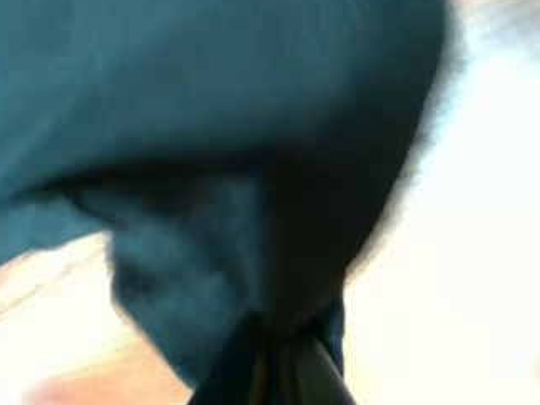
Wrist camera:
1. If the gripper were to line up with the dark fabric at <84, 37>, would it shift left or right?
left
2. Where does the dark fabric at <84, 37> lie vertically with respect to the gripper's line of approach, according to the wrist camera? Use cm.
up: 3.0
3. At what distance from the camera does the dark fabric at <84, 37> appear? Use cm.
17.0
